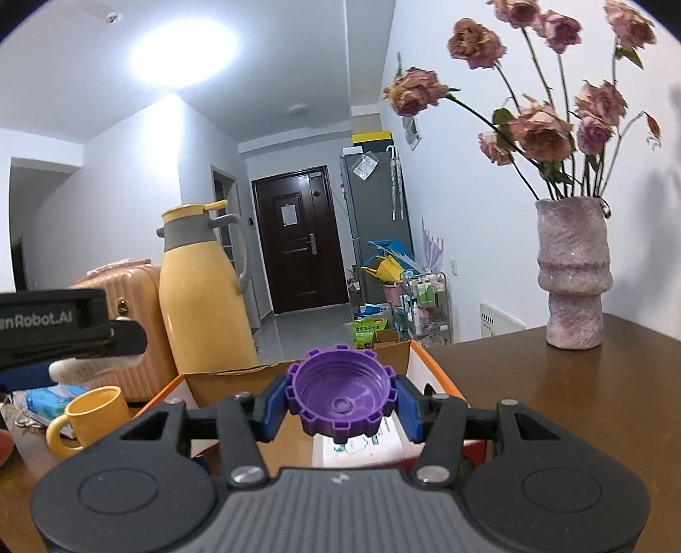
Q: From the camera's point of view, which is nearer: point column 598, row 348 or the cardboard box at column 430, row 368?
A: the cardboard box at column 430, row 368
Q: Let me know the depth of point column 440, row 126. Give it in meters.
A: roughly 1.453 m
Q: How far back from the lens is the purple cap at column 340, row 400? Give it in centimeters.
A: roughly 13.5 cm
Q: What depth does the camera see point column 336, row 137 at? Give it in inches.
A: roughly 169.8 in
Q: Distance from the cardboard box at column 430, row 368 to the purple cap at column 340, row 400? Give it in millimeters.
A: roughly 218 mm
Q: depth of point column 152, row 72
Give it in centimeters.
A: roughly 177.9 cm
